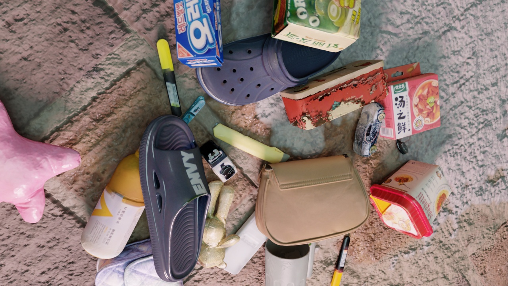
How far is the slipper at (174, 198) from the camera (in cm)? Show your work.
Edges: (159, 116), (187, 275)
Real span parallel to the image plane ≈ 24.8 cm
Apparent span = √((187 − 159)² + (275 − 116)²) = 161 px
Focal length ≈ 360 px
Depth = focal length × real span / apparent span = 360 × 24.8 / 161 = 55.5 cm
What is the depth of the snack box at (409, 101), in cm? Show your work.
Edges: (409, 63), (409, 135)
Real span parallel to the image plane ≈ 13.6 cm
Apparent span = 135 − 63 = 72 px
Depth = focal length × real span / apparent span = 360 × 13.6 / 72 = 68.0 cm
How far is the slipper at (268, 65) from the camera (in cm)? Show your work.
Edges: (209, 95), (340, 52)
Real span parallel to the image plane ≈ 21.8 cm
Apparent span = √((340 − 209)² + (95 − 52)²) = 138 px
Depth = focal length × real span / apparent span = 360 × 21.8 / 138 = 56.9 cm
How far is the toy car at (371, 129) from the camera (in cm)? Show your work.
Edges: (375, 102), (361, 156)
Real span parallel to the image plane ≈ 10.5 cm
Apparent span = √((375 − 361)² + (156 − 102)²) = 56 px
Depth = focal length × real span / apparent span = 360 × 10.5 / 56 = 67.5 cm
